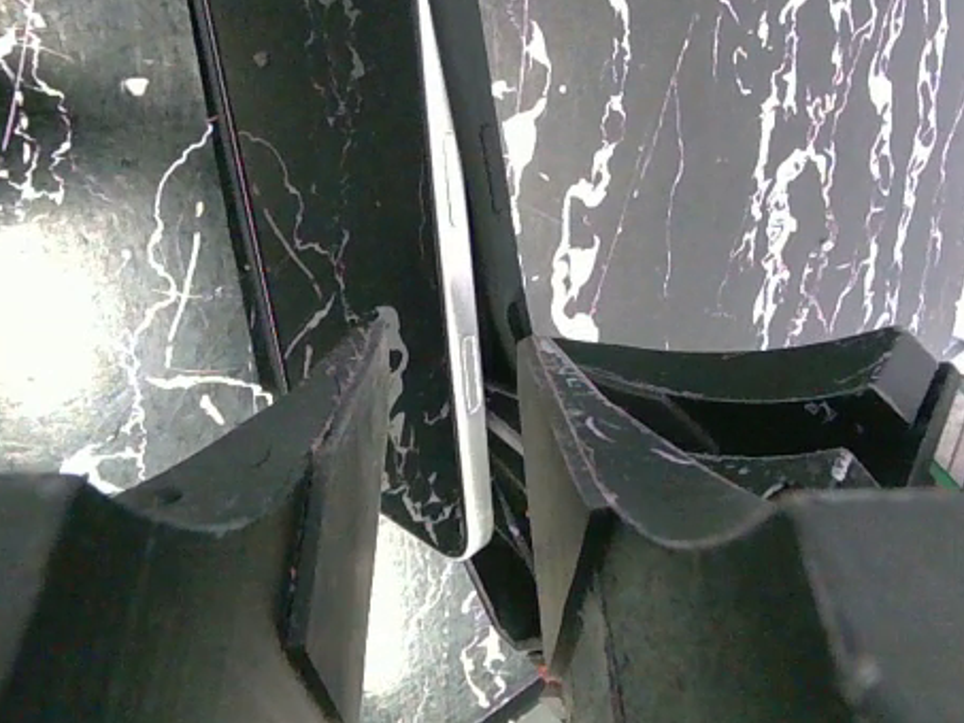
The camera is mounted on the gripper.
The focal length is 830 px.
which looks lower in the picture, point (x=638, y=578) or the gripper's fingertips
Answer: point (x=638, y=578)
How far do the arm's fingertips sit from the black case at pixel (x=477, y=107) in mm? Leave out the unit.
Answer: 44
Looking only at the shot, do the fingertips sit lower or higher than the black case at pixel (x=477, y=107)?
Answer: lower
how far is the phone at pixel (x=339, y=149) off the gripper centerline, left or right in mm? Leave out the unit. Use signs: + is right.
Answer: -25
